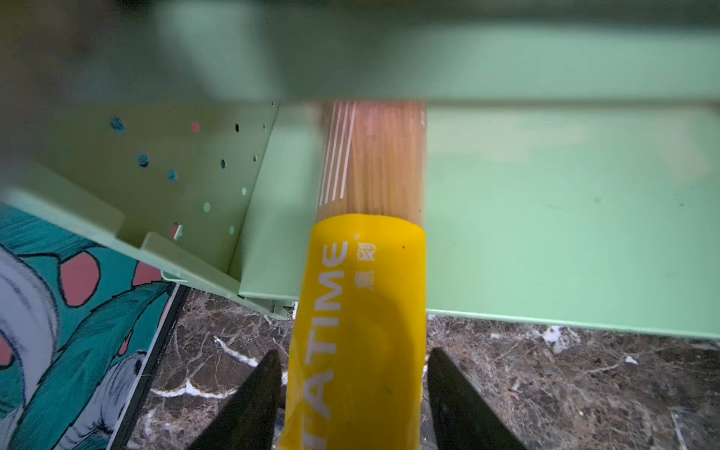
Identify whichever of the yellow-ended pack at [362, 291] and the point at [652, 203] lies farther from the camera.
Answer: the point at [652, 203]
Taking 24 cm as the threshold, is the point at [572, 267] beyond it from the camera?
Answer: no
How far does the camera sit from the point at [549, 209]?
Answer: 17.2 cm
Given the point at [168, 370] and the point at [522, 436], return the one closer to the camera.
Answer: the point at [522, 436]
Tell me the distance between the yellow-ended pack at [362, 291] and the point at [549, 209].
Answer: 15.3 cm
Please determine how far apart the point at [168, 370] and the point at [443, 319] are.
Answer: 29.3 cm
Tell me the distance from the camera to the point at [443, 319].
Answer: 26.6 cm
